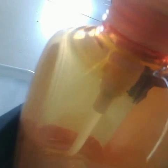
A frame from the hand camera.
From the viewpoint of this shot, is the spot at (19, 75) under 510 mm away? Yes.
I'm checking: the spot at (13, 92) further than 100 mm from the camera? Yes.
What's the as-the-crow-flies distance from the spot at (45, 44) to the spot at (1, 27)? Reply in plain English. My estimate is 100 mm.
